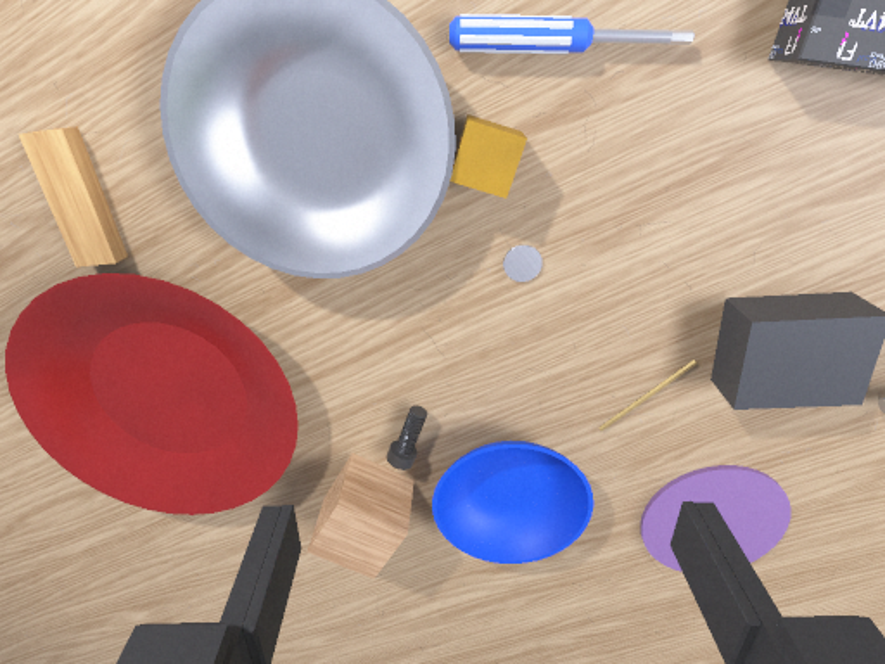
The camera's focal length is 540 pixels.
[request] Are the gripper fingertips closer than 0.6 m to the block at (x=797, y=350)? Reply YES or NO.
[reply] YES
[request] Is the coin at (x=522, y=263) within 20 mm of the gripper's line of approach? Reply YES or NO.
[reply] NO
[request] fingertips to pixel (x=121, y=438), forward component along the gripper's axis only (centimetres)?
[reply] About 20.7 cm along the axis.
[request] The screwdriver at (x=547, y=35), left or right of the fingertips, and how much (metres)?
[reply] From here, 0.039 m right.
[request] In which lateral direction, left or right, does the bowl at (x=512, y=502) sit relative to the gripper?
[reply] I'd say right.
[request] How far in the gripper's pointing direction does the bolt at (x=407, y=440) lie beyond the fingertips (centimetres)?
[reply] 19.0 cm more.
